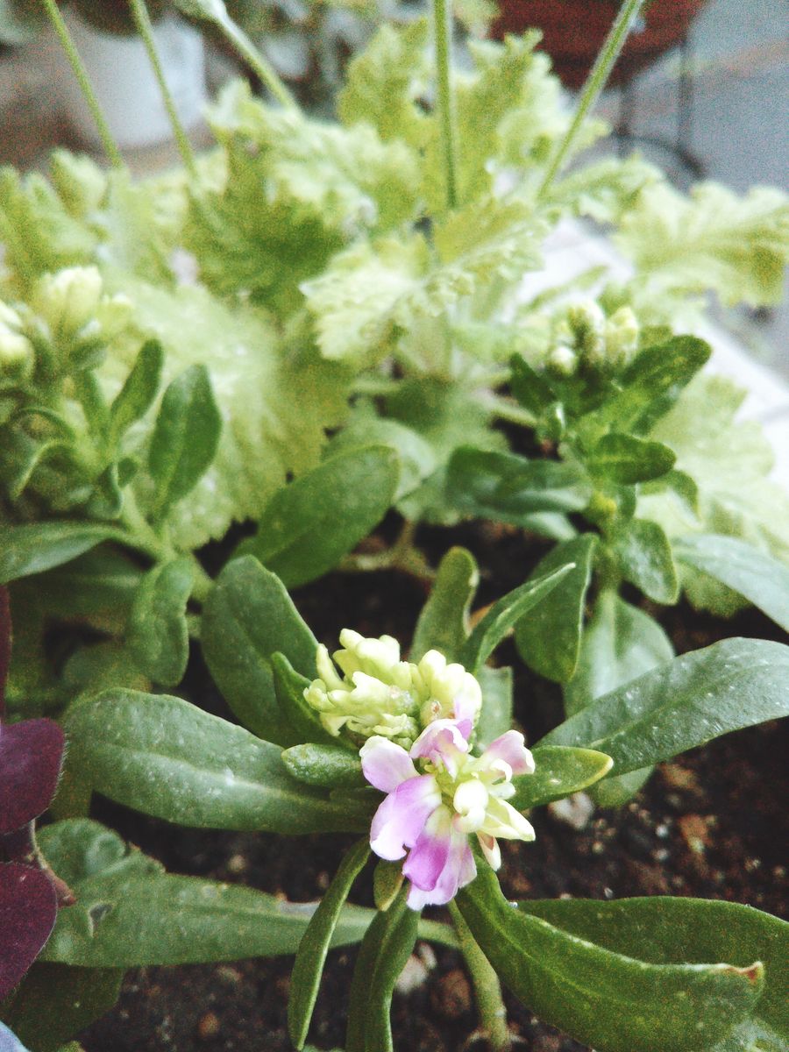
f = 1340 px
Between the two, the pink petal seen at (x=403, y=816) and the cluster of flower buds seen at (x=424, y=762), which is the larger? Return JSON. -> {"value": "cluster of flower buds"}
i need the depth for the pink petal seen at (x=403, y=816)
(Unit: centimeters) Return JSON. -> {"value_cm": 19.2}
Could you tell me whether the pink petal seen at (x=403, y=816) would fit into a gap 2 cm wide? Return JSON. -> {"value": true}
Set the gripper width for the green leaf seen at (x=165, y=910): how wide is it (centimeters)? Return JSON. -> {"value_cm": 1.5}
